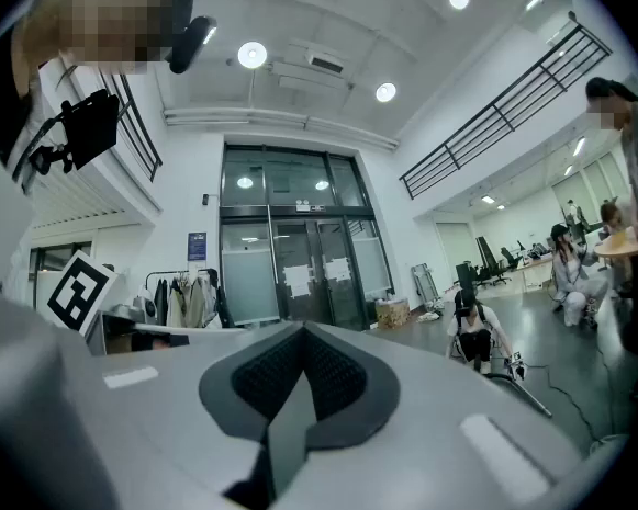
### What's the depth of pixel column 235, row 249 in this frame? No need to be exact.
273 centimetres.

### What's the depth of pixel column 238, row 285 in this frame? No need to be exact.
263 centimetres.

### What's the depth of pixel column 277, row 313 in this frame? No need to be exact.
278 centimetres.

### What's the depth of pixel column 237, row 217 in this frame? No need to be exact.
279 centimetres.

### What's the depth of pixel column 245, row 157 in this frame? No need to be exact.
324 centimetres.

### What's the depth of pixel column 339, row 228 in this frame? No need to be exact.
364 centimetres.

